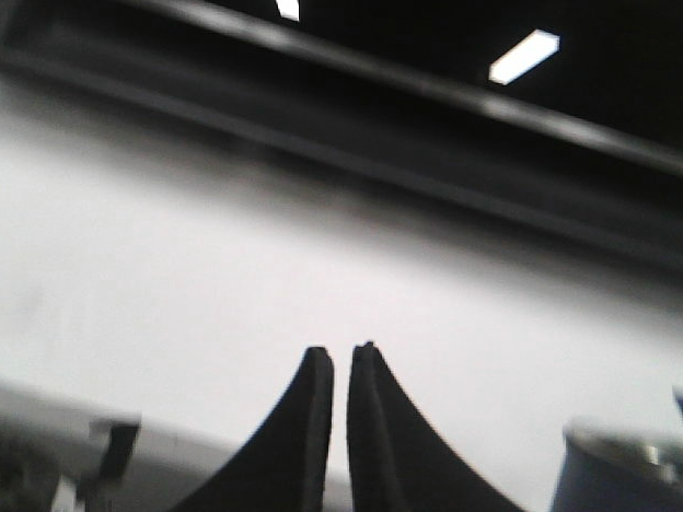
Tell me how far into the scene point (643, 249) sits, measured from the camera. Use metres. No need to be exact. 0.56 m, roughly.
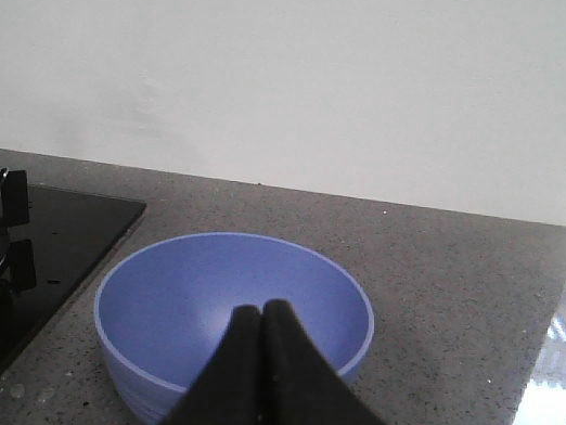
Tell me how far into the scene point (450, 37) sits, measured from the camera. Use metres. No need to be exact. 0.56 m, roughly.
